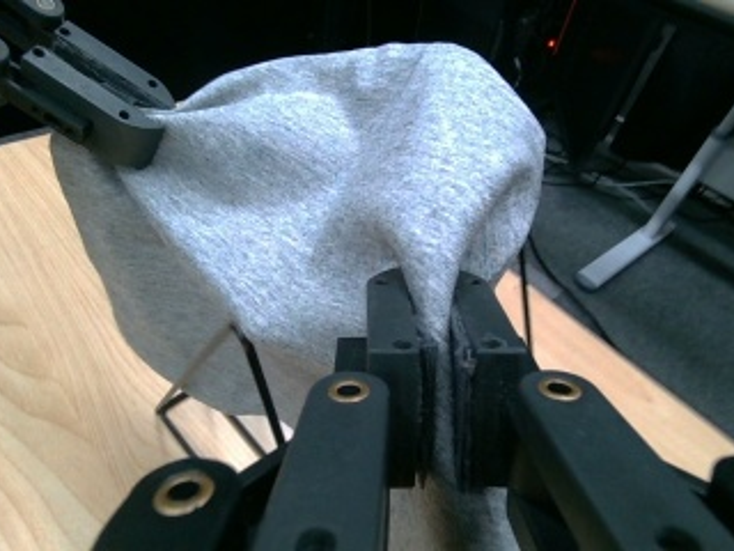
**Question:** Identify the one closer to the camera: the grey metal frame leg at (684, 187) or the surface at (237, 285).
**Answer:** the surface at (237, 285)

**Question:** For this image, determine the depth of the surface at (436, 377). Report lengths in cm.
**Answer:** around 9.0 cm

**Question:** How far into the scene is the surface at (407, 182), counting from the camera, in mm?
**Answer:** around 113 mm

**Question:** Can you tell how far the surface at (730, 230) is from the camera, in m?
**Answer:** around 1.673 m

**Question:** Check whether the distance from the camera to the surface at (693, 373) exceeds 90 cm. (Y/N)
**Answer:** Y

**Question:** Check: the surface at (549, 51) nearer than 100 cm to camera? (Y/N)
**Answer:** N

